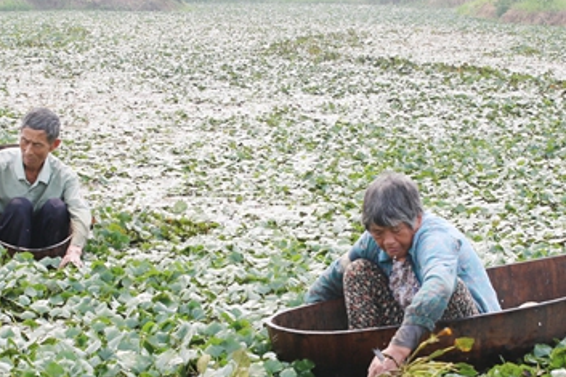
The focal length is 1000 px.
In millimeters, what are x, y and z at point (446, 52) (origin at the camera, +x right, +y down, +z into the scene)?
(3178, -2648, 19297)

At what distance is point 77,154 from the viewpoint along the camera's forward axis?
925 centimetres

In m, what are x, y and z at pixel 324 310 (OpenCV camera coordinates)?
(0.17, 0.50, 4.09)

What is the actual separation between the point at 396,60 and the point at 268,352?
13929 millimetres

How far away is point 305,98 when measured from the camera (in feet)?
43.0

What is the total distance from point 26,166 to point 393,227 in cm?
251

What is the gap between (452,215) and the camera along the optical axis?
22.3 ft

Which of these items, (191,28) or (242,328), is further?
(191,28)

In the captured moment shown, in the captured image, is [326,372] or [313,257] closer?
[326,372]

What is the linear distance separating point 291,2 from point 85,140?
110 ft

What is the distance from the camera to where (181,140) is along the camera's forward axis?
10.1 metres

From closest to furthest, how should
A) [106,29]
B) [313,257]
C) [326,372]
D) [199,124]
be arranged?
[326,372] < [313,257] < [199,124] < [106,29]

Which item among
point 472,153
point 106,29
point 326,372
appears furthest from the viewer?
point 106,29

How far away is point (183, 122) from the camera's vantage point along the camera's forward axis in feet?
36.8

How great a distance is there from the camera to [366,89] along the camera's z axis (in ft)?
45.2

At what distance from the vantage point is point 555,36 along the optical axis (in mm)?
22778

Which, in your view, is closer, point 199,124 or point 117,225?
point 117,225

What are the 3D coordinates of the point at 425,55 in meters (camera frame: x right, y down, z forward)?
(2.68, -2.50, 18.64)

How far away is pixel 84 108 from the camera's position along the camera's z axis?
40.6 ft

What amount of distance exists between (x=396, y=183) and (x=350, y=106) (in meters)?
8.73

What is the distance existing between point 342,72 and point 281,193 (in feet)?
27.4

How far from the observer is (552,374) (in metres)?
3.54

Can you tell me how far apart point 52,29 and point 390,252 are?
21.7m
